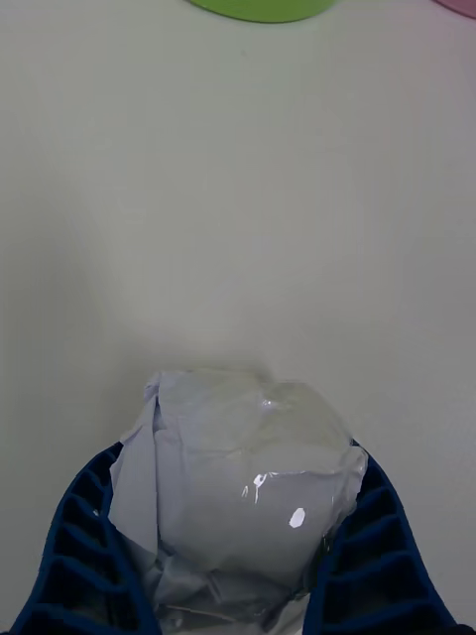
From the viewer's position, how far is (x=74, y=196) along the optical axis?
0.535 feet

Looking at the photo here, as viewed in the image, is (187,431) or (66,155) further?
(66,155)

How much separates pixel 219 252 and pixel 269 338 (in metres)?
0.04

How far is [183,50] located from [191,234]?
11.1cm

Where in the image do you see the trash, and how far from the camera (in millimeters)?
(243,466), 85 millimeters

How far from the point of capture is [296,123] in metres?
0.20

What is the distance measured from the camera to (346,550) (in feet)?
0.29

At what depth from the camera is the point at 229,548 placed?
0.08 m

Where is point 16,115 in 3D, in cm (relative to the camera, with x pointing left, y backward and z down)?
(9.7, -17.1, -9.0)

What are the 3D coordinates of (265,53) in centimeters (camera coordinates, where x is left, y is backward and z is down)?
(-1.6, -21.4, -14.8)

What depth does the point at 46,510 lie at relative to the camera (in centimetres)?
12.3

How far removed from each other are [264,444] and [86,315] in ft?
0.30

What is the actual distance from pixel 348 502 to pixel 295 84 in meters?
0.21

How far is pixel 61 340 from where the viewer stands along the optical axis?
0.467ft

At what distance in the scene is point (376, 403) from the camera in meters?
0.16

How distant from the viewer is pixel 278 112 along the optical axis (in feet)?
0.66

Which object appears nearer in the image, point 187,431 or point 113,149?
point 187,431

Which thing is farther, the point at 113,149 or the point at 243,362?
the point at 113,149
